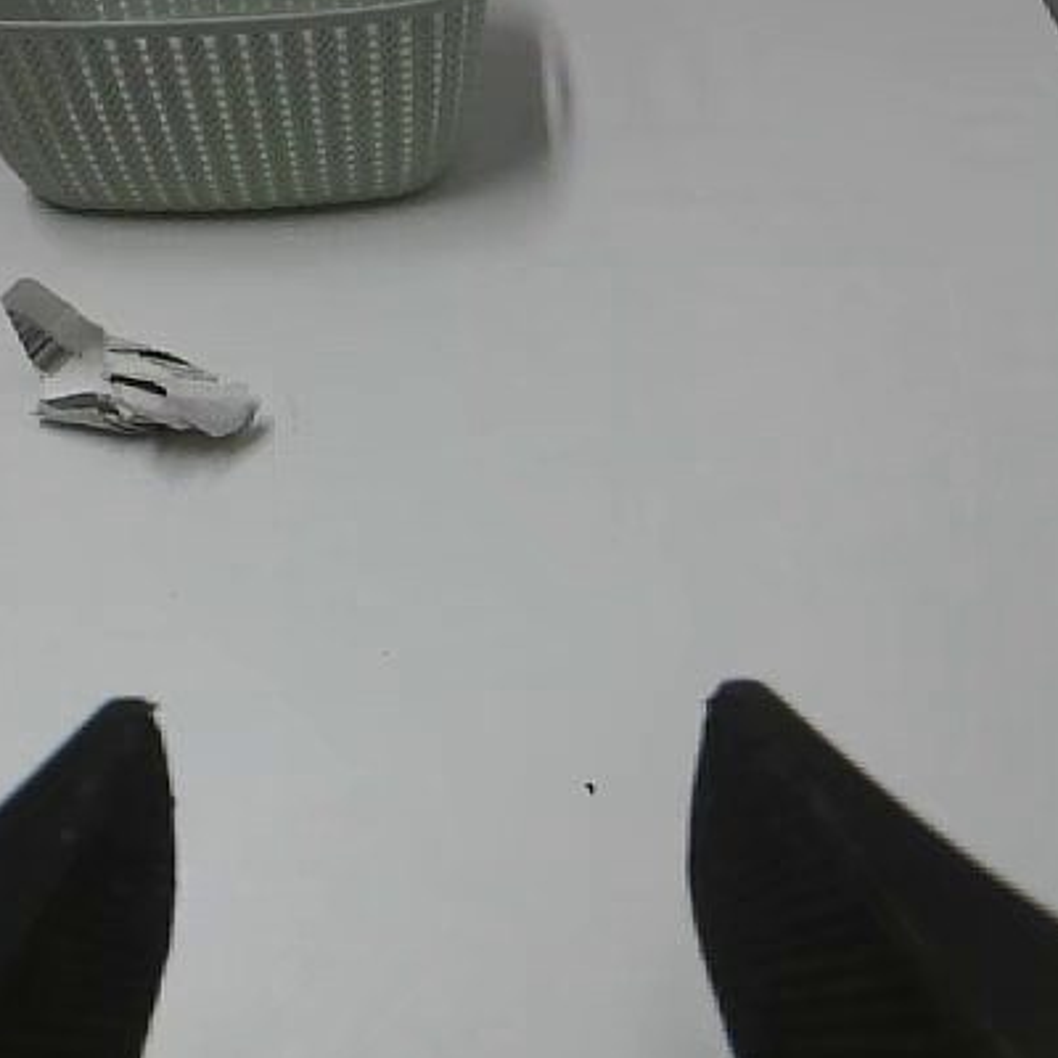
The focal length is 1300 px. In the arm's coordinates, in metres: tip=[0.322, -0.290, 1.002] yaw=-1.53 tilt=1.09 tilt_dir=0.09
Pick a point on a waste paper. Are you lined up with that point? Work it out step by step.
Waste paper: at (128, 379)
Where the gripper would land if lowered vertically: below the picture
Gap right in the picture ~ -0.117 m
Gap up in the picture ~ 0.254 m
Picture right, in the arm's axes = (cos(yaw), sin(yaw)) = (cos(-1.53), sin(-1.53)) = (0.041, -0.999)
Picture up, in the arm's axes = (-sin(yaw), cos(yaw)) = (0.999, 0.041)
Move = gap right * picture right + gap up * picture up = -0.117 * (0.041, -0.999) + 0.254 * (0.999, 0.041) = (0.249, 0.127) m
Goal = tip + move = (0.322, -0.290) + (0.249, 0.127) = (0.571, -0.163) m
Distance to move = sqrt(0.249**2 + 0.127**2) = 0.280 m
Lined up (within 0.02 m)? 0.280 >= 0.02, so no
